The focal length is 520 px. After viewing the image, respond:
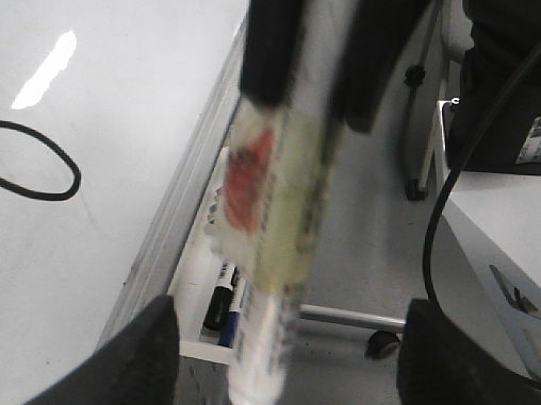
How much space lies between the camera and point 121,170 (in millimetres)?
265

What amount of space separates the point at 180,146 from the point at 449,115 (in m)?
0.234

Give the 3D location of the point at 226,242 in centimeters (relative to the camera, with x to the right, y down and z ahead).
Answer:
(-1.1, 1.0, 12.7)

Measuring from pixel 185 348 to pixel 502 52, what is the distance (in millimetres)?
296

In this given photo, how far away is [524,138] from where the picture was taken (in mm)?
370

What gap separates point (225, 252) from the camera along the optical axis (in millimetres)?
129

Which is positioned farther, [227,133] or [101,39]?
[227,133]

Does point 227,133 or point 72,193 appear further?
point 227,133

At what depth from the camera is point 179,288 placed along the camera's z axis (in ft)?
1.434

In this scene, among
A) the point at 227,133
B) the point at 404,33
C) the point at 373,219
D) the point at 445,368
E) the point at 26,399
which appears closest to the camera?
the point at 445,368

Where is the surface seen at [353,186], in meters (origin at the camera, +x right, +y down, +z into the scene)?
(0.227, -0.044, 1.432)

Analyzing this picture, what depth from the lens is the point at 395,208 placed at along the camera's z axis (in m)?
1.385

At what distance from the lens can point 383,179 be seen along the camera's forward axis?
145.2cm

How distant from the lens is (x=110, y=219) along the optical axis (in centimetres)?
25.1

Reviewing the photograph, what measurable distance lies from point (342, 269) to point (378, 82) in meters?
1.184

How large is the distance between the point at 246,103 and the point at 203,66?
0.241 meters

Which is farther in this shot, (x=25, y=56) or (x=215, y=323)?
(x=215, y=323)

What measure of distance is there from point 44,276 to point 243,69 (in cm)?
15.1

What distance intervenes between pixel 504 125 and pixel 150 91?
0.782ft

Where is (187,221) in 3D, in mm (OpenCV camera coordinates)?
(-43, 10, 279)

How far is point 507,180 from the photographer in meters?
0.402

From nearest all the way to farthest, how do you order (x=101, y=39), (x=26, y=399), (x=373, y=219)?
1. (x=26, y=399)
2. (x=101, y=39)
3. (x=373, y=219)

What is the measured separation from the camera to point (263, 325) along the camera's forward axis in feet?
0.406
